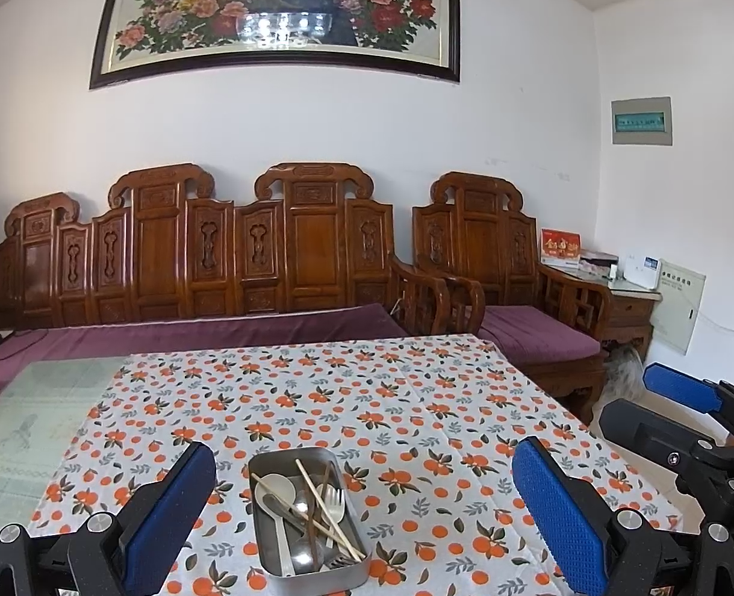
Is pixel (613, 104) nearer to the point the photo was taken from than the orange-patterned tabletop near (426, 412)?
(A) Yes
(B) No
(B) No
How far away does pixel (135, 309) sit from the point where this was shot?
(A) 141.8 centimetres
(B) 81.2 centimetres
(A) 141.8 centimetres
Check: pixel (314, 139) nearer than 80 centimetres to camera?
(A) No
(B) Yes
(A) No
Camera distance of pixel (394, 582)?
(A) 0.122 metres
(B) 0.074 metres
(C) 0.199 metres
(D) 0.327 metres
(D) 0.327 metres
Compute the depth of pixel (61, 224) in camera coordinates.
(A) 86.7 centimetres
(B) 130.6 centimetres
(B) 130.6 centimetres
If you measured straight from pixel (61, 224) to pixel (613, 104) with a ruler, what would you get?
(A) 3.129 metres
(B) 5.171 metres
(A) 3.129 metres
